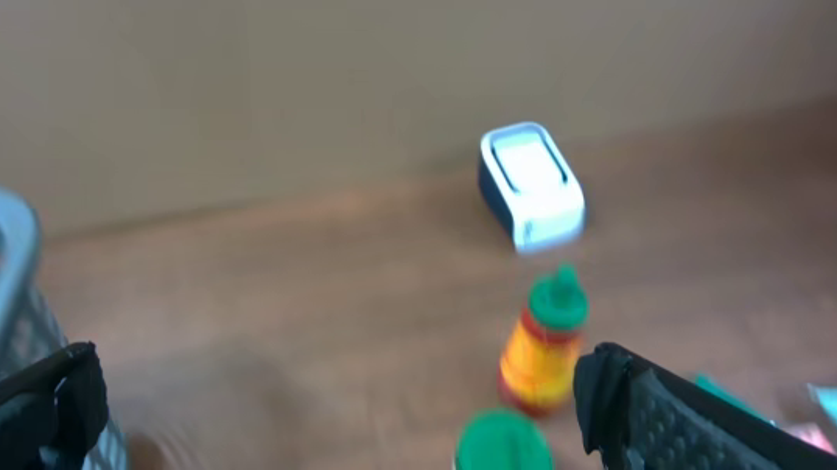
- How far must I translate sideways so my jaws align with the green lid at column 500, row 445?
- Right by 0.109 m.
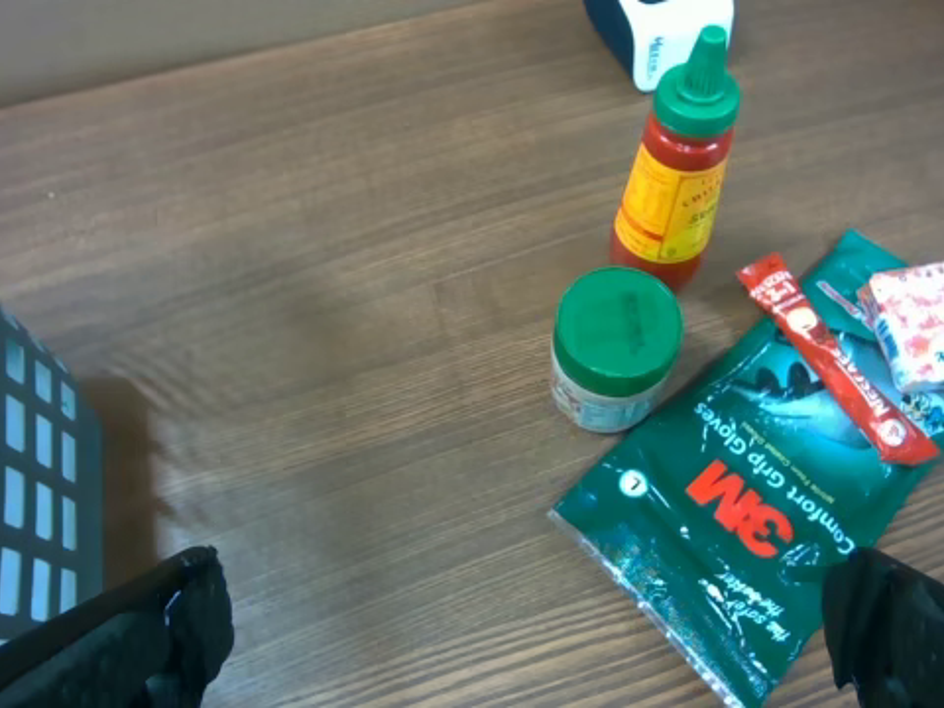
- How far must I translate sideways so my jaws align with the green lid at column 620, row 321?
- Right by 0.043 m.
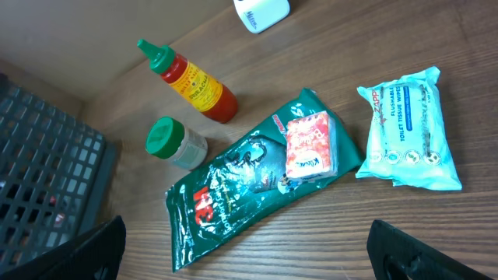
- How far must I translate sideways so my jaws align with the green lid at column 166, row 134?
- Left by 0.122 m.
